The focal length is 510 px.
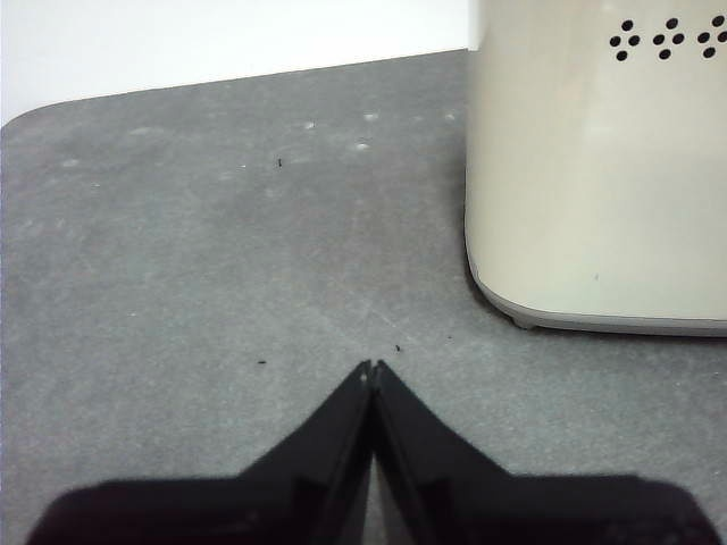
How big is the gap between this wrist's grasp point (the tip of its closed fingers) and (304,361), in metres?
0.15

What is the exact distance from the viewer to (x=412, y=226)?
35.9cm

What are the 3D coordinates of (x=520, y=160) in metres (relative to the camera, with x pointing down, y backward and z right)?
(-0.046, -0.210, 0.060)

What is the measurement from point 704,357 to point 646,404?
0.04 m

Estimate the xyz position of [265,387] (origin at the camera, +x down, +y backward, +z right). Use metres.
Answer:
(0.057, -0.259, -0.053)

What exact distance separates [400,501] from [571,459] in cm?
14.8

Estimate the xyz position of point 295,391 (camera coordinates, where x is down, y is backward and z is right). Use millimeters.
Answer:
(58, -254, -37)

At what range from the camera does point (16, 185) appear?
1.589 ft

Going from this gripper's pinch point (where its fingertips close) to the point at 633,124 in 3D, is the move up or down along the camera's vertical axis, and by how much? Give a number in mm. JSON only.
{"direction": "up", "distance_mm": 82}

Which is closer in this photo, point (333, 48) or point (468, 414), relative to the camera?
point (468, 414)

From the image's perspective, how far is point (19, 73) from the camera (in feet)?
2.09

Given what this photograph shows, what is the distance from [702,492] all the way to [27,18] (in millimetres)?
771

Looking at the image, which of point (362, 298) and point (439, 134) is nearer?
point (362, 298)

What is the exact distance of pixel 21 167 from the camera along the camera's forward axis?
0.52m

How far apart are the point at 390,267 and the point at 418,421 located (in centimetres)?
23.2

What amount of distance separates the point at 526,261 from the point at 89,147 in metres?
0.49

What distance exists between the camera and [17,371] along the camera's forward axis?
0.941 ft

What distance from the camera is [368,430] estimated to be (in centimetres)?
11.1

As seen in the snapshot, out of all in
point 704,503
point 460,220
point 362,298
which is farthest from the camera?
point 460,220

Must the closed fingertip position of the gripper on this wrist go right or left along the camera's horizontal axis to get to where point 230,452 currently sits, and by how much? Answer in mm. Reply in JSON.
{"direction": "left", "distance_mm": 64}

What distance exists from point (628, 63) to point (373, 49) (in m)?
0.56

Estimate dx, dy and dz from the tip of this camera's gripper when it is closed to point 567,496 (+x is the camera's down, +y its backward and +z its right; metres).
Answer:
(-0.006, 0.069, 0.019)

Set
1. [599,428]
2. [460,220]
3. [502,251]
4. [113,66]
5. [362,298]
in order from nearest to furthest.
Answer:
[599,428] < [502,251] < [362,298] < [460,220] < [113,66]

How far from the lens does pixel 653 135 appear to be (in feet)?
0.60

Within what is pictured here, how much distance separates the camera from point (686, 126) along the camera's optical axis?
17.9 centimetres

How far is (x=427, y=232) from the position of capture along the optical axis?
352mm

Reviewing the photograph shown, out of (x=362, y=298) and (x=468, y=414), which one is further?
(x=362, y=298)
